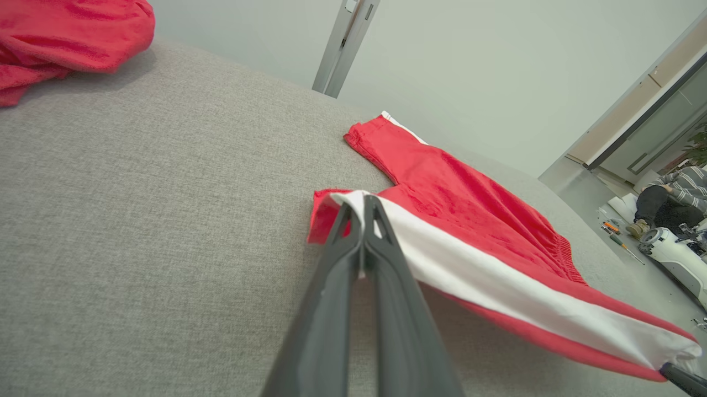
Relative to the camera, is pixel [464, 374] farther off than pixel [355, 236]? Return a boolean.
true

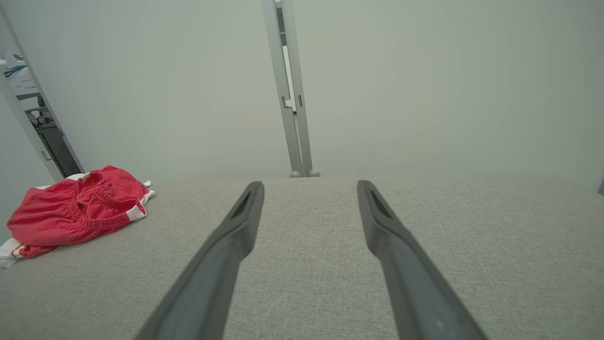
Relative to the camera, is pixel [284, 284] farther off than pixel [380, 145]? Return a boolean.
false

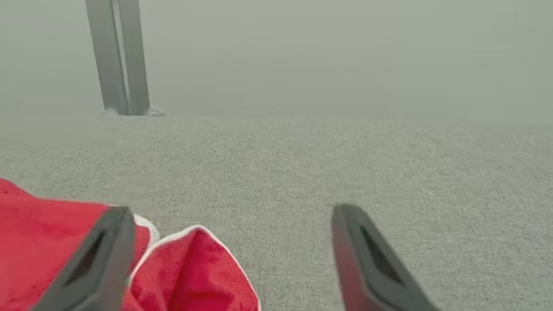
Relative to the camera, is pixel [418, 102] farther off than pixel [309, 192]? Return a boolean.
true

